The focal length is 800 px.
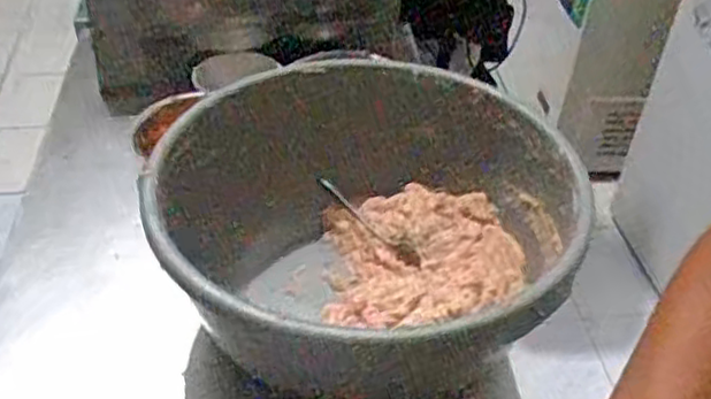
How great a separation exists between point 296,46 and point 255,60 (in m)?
0.12

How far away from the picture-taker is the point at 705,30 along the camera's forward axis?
168.4 cm

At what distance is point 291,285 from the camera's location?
2.645 feet

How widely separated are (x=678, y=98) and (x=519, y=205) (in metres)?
1.34

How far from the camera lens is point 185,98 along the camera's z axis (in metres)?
0.96

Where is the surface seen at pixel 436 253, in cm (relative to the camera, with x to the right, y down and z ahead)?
(7.9, 5.3, 77.4)

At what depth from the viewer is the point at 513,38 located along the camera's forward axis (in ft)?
5.64

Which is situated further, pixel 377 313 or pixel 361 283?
pixel 361 283

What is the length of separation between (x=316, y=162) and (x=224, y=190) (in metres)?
0.10

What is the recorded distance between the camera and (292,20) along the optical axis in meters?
1.16

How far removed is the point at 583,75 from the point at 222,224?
1459 mm

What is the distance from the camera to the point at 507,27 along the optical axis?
1.64 metres

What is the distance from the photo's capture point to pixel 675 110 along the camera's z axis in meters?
1.93

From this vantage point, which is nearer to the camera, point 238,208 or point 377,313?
point 377,313

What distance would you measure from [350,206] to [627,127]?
58.16 inches

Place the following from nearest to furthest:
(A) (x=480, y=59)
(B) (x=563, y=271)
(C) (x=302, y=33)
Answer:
(B) (x=563, y=271) < (C) (x=302, y=33) < (A) (x=480, y=59)

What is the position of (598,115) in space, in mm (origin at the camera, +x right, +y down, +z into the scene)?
(642, -221, 2094)

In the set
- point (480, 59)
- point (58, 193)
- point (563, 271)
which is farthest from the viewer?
point (480, 59)

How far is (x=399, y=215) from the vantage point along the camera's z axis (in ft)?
2.68

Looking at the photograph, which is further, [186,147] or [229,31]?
[229,31]

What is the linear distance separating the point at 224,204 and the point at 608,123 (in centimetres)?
154.4

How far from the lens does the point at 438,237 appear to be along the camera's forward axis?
784mm

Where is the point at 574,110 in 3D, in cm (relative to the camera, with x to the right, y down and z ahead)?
(57.6, -23.2, 208.8)
